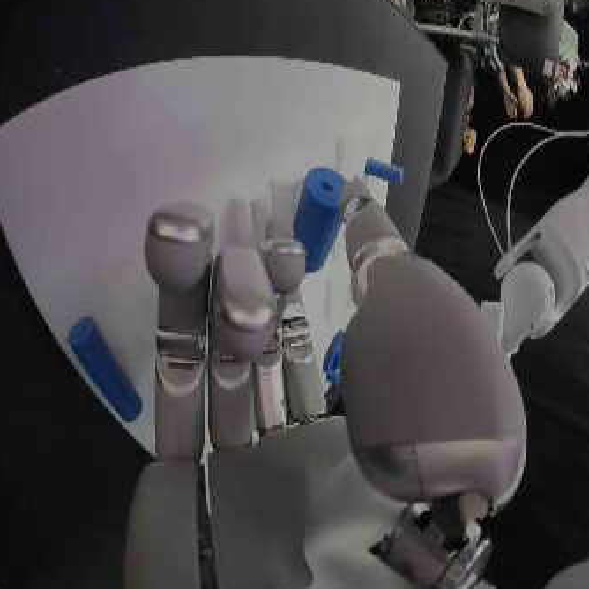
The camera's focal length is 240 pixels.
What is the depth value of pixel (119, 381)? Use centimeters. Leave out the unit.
9.9

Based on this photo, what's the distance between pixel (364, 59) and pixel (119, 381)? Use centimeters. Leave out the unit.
28.2

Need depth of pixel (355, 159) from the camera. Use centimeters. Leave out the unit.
22.7

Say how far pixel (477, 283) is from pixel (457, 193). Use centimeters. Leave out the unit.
144.7

